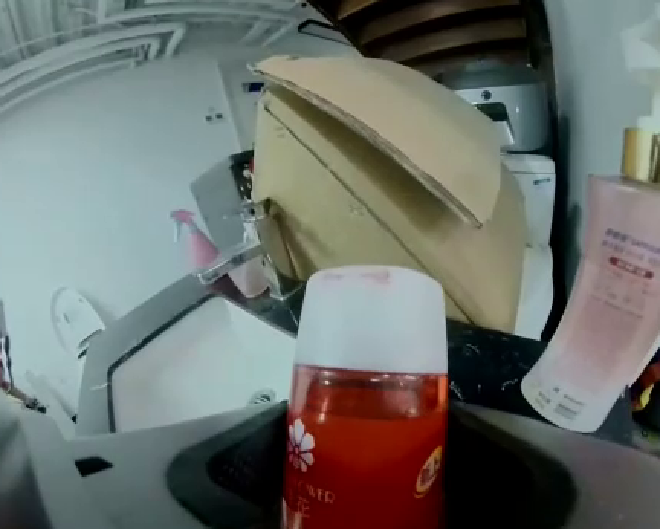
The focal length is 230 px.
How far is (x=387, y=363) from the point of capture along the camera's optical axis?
0.065 metres

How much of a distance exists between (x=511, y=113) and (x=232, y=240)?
1298 mm

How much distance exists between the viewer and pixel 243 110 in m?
2.257

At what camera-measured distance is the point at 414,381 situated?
6.4cm

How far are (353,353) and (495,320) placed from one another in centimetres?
27.4

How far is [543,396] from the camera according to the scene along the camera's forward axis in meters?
0.118

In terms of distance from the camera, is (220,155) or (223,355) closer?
(223,355)

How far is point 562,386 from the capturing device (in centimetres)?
10.0

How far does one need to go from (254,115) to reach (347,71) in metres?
2.696

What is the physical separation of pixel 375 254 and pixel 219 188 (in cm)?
75.3

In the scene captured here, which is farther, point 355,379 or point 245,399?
point 245,399

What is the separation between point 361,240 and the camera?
0.926 ft

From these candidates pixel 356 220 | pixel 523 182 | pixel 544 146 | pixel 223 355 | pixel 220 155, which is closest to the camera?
pixel 356 220

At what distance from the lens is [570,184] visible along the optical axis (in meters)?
0.756

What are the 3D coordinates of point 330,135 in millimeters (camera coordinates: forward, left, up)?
(218, 2, 129)

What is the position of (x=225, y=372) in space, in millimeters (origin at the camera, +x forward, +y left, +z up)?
(467, 237, -231)

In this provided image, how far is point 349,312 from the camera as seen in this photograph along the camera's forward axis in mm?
75

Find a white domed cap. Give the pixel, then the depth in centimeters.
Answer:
[372, 320], 7.1 centimeters
